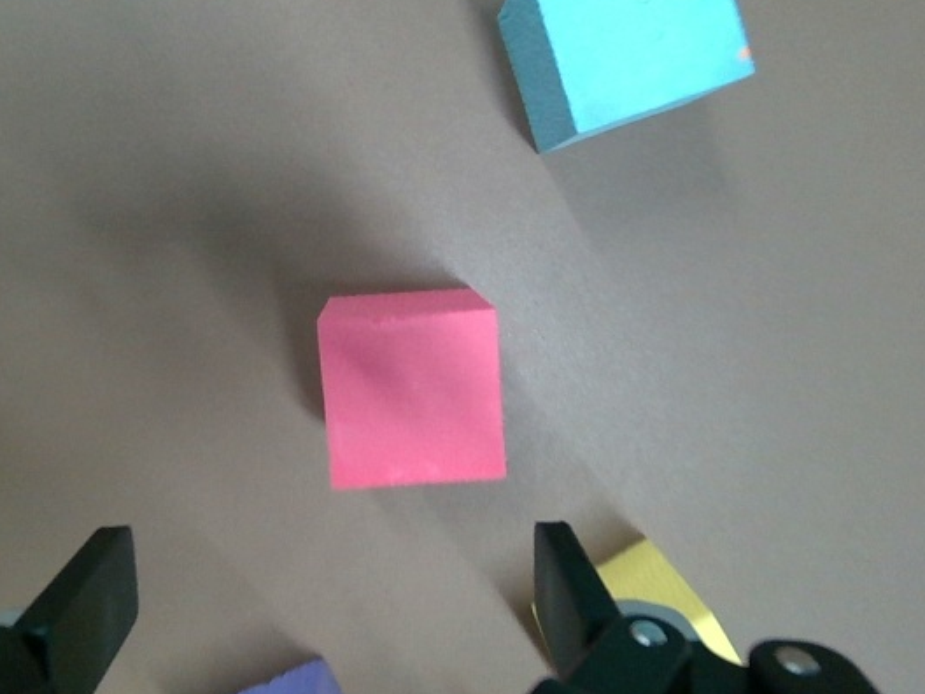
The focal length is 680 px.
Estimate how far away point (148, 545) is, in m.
0.29
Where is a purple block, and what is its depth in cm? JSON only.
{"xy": [309, 677], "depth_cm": 28.5}
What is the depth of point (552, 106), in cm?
23.8
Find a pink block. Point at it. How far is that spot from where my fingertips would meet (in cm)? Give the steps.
Where the fingertips would meet: at (335, 531), depth ≈ 16.4 cm
Pink block: at (409, 360), depth ≈ 22.4 cm
Ahead = object depth - fingertip depth = 22.4 - 16.4 = 6.0 cm
Right of the fingertips ≈ 2.0 cm
Down from the fingertips ≈ -3.5 cm
Distance = sqrt(ahead^2 + right^2 + down^2) = sqrt(6.0^2 + 2.0^2 + (-3.5)^2) = 7.2 cm
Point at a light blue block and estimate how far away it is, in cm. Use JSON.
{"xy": [619, 23], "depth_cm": 21.8}
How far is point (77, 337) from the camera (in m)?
0.28
